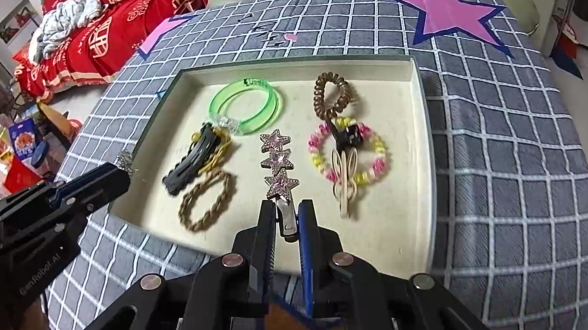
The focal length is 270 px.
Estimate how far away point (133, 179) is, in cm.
25.9
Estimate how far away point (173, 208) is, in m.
0.246
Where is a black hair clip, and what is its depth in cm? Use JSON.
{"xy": [184, 172], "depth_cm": 26.0}
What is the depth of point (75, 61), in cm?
129.9
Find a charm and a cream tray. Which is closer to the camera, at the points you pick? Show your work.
Charm: at (273, 141), depth ≈ 15.9 cm
Cream tray: at (391, 226), depth ≈ 18.7 cm
Depths: 15.9 < 18.7
Closer to the camera: charm
